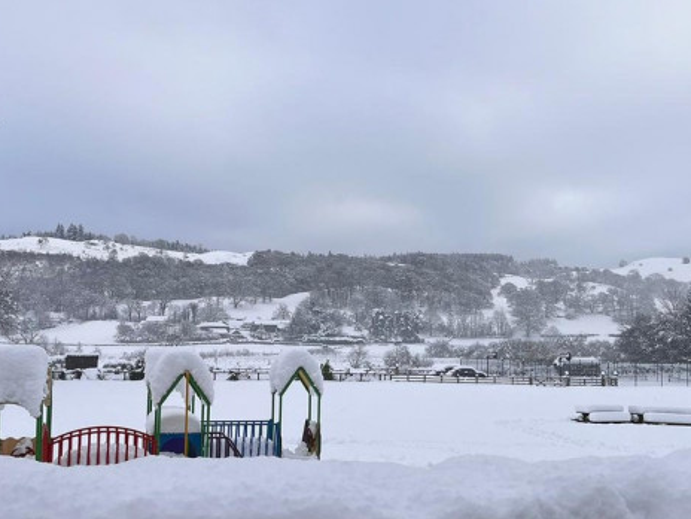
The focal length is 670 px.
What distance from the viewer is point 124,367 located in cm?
5380

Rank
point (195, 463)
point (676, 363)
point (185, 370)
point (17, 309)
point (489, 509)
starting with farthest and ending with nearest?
point (676, 363) → point (17, 309) → point (185, 370) → point (195, 463) → point (489, 509)

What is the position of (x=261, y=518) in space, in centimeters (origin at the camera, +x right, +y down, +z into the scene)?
(-22, 69, 178)

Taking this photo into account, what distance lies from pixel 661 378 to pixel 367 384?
24.0 meters

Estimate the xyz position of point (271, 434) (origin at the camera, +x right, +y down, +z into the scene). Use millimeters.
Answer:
(-1624, 3910, 14953)

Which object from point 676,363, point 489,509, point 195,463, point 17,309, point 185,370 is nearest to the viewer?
point 489,509

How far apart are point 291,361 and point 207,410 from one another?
6.99 feet

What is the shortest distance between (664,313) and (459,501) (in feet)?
267

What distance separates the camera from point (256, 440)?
14788 mm

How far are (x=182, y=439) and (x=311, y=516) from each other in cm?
1245

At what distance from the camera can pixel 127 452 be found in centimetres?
1142

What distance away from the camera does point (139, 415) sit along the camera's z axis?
78.0 feet

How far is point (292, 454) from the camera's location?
14.1 meters

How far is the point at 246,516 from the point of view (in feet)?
5.82

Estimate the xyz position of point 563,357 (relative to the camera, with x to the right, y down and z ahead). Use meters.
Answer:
(20.30, 9.12, 61.74)

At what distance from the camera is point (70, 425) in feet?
69.3

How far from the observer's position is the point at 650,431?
22763 mm

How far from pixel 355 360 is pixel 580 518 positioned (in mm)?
71482

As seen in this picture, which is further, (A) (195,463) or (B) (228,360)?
(B) (228,360)

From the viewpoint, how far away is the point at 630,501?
224 centimetres

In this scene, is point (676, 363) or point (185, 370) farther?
point (676, 363)

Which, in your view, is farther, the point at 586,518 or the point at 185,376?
the point at 185,376

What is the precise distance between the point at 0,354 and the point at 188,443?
12.8 ft
